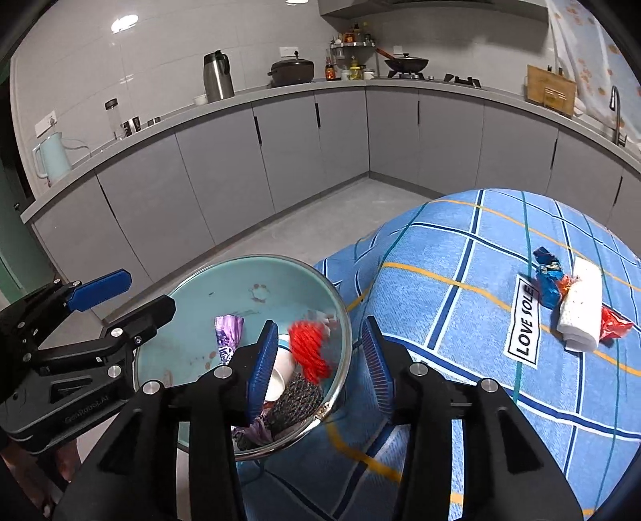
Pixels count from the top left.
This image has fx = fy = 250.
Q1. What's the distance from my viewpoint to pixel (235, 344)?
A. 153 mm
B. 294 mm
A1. B.

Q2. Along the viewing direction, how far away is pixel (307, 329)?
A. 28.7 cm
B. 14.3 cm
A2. A.

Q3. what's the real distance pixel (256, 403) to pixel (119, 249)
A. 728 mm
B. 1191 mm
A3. B.

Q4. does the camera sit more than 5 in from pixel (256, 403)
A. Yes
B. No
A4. B.

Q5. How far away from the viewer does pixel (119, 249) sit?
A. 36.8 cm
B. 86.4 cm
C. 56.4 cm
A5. B.

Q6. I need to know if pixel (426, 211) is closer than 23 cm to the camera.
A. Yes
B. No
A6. B.

